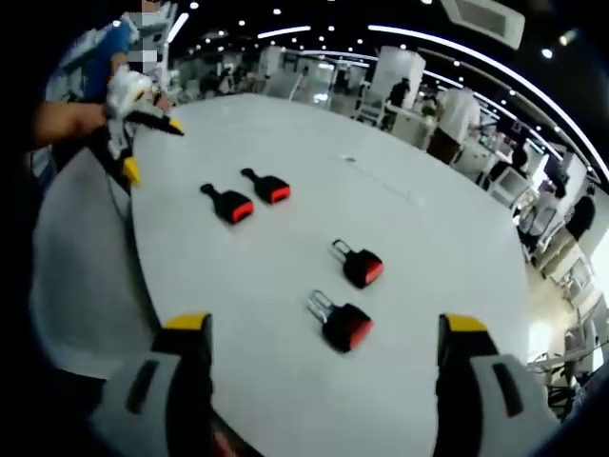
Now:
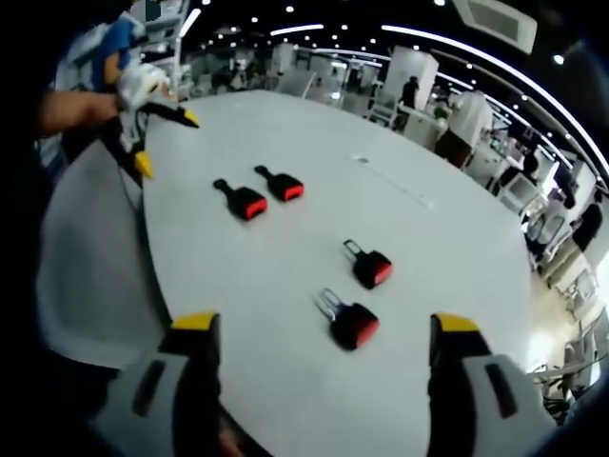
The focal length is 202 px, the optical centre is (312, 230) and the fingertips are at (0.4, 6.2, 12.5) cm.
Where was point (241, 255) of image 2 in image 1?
[228, 259]
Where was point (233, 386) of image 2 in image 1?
[226, 389]
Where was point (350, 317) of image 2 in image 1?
[342, 318]
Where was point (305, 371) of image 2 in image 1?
[300, 375]
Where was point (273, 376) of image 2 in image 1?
[267, 380]
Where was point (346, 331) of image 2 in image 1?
[339, 333]
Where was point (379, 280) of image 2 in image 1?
[370, 279]
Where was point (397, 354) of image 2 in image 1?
[393, 354]
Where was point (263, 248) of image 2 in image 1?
[250, 252]
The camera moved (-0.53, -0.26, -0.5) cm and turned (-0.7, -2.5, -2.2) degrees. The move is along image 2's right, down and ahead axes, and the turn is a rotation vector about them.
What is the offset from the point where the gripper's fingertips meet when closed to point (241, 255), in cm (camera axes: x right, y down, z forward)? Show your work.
In image 1: (228, 259)
Lens distortion: small
Without the rotation = (228, 259) rotated by (0.7, 2.5, 2.2) degrees = (237, 253)
Disparity in x = 237 - 241 = -4 px, too small to triangulate
Depth by eye ≈ 29.5 cm
Right of the camera ≈ -11.0 cm
Down from the camera ≈ 3.8 cm
Offset = (right, down, depth) - fingertips = (-11.0, 3.8, 29.5) - (0.4, 6.2, 12.5) = (-11.4, -2.4, 17.0) cm
Between the fingers? no
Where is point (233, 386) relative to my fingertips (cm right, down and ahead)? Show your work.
In image 1: (226, 389)
Lens distortion: too large to triangulate
Depth by eye ≈ 16.4 cm
Right of the camera ≈ -9.0 cm
Down from the camera ≈ 17.6 cm
Offset = (right, down, depth) - fingertips = (-9.0, 17.6, 16.4) - (0.4, 6.2, 12.5) = (-9.4, 11.4, 3.9) cm
Between the fingers? no
